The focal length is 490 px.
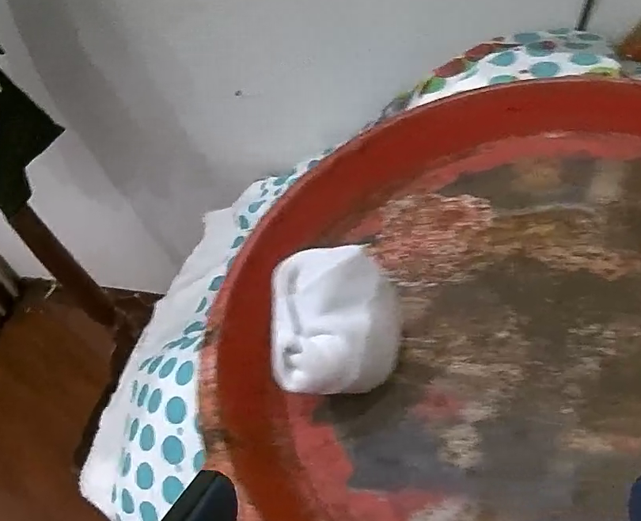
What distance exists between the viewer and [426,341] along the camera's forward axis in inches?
8.37

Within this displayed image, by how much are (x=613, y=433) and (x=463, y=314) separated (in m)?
0.09

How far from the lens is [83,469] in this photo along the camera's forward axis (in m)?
0.46

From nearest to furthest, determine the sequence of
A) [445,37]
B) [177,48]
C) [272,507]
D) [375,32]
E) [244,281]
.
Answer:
1. [272,507]
2. [244,281]
3. [445,37]
4. [375,32]
5. [177,48]

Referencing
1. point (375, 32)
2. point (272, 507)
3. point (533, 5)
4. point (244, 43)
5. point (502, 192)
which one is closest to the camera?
point (272, 507)

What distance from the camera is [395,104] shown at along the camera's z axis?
51.7 cm

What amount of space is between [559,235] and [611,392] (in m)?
0.10

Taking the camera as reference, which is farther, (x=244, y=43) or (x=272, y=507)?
(x=244, y=43)

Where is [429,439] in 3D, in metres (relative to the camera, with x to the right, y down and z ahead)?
(0.041, 0.069, 0.176)

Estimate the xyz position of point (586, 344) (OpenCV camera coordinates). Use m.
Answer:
(0.109, 0.033, 0.177)

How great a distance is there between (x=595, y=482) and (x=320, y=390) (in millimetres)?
109

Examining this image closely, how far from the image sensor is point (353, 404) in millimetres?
203

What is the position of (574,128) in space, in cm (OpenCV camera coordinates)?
(16.2, -9.3, 28.5)

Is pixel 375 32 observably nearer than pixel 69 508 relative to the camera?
Yes

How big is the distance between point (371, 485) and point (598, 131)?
261 millimetres

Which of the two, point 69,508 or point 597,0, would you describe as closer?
point 597,0

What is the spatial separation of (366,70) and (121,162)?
601 mm

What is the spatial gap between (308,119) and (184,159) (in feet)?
0.96

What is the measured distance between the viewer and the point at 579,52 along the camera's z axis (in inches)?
12.95

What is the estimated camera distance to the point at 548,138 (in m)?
0.29

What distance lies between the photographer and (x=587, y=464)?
0.464ft

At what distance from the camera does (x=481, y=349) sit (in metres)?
0.20

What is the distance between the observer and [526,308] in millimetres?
203
